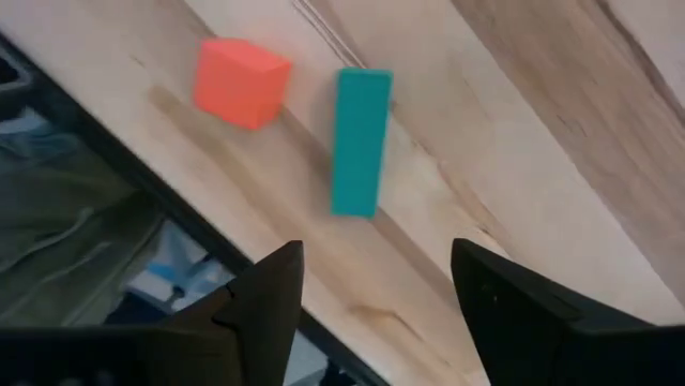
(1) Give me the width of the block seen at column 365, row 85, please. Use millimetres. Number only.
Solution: 24
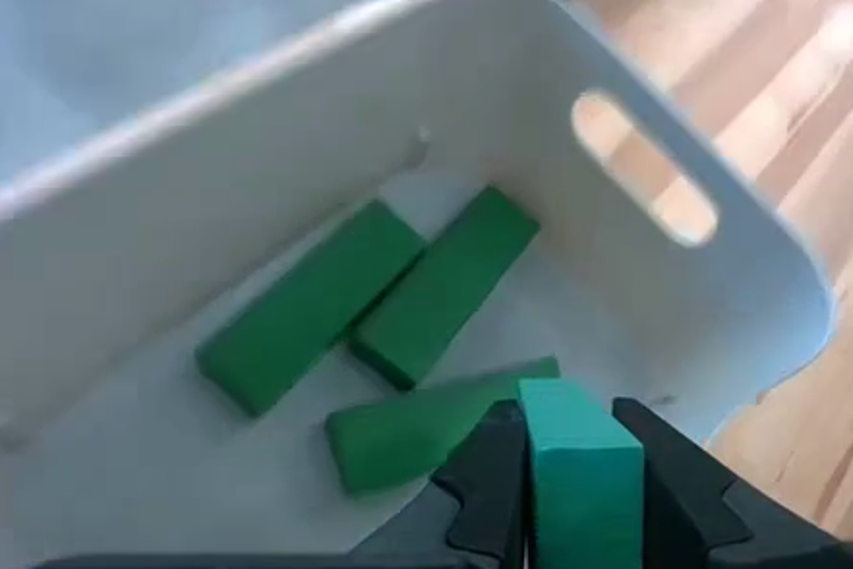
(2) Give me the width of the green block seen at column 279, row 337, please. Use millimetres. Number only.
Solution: 24
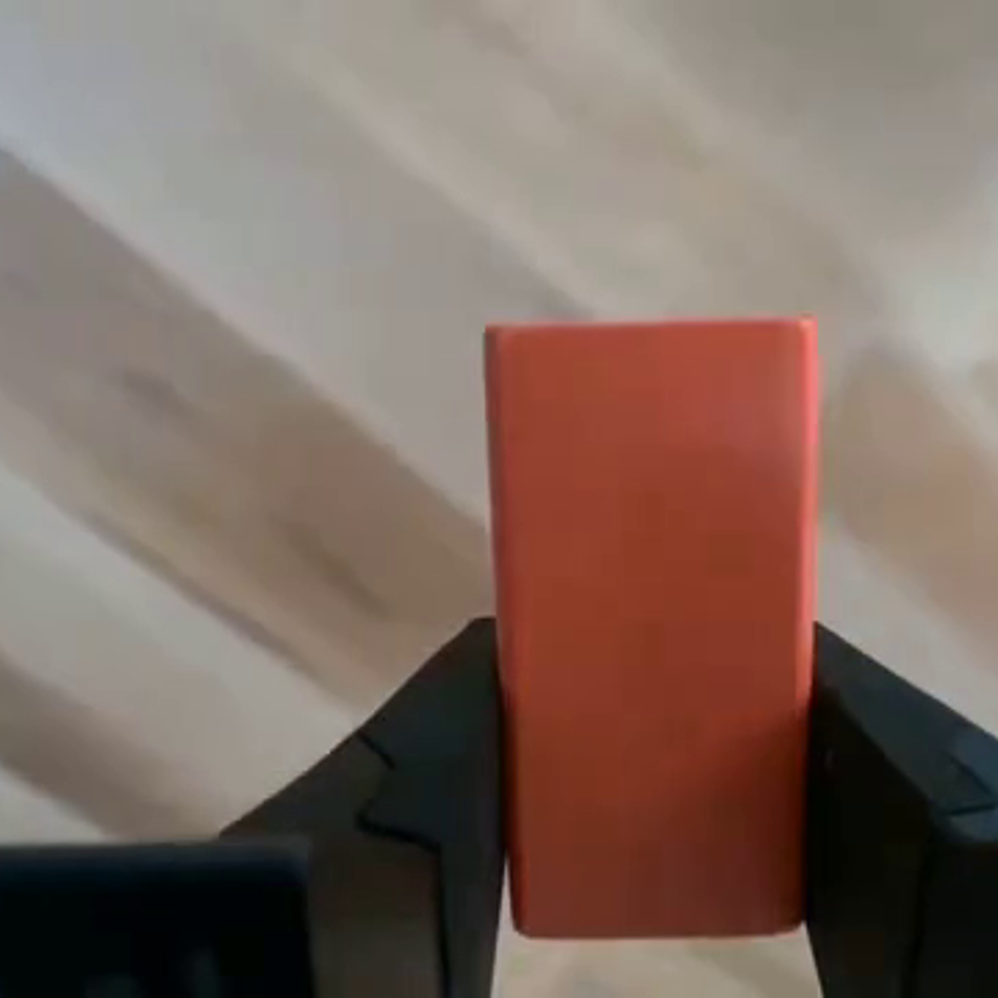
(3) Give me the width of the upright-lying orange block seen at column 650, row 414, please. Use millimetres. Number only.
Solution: 27
